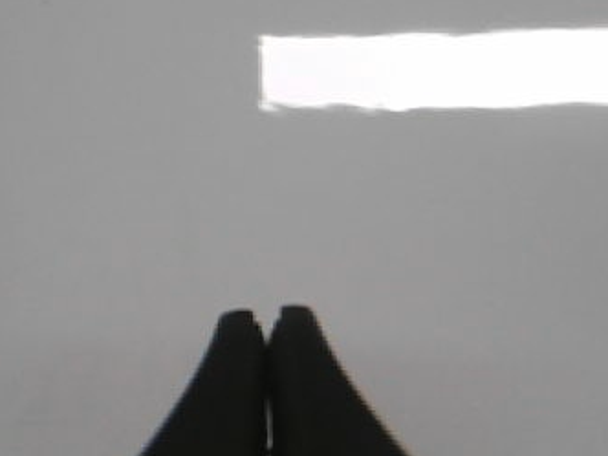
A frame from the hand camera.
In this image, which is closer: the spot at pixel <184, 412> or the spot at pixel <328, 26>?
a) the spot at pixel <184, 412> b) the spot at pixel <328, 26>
a

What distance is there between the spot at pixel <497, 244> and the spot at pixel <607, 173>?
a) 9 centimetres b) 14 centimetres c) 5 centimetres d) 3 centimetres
d

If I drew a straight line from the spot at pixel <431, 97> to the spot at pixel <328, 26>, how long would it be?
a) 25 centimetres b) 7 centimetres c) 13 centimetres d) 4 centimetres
d

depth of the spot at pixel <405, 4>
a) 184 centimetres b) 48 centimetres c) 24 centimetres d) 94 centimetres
c

